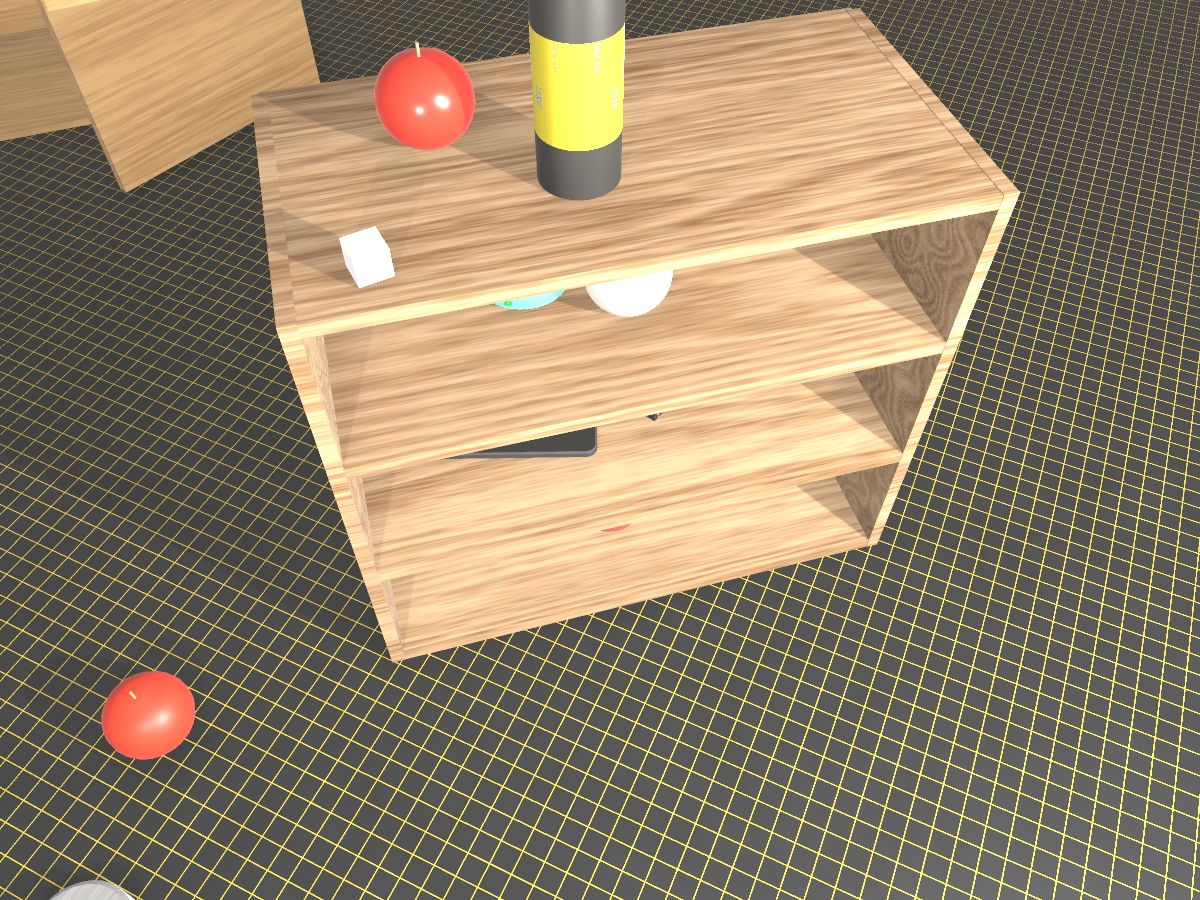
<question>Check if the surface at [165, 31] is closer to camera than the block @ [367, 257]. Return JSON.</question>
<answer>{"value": false}</answer>
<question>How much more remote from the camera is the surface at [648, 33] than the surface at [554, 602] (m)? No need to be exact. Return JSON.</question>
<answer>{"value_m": 0.70}</answer>
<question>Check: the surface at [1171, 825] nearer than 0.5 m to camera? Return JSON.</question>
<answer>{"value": false}</answer>
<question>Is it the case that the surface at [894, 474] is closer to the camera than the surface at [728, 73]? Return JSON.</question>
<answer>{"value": false}</answer>
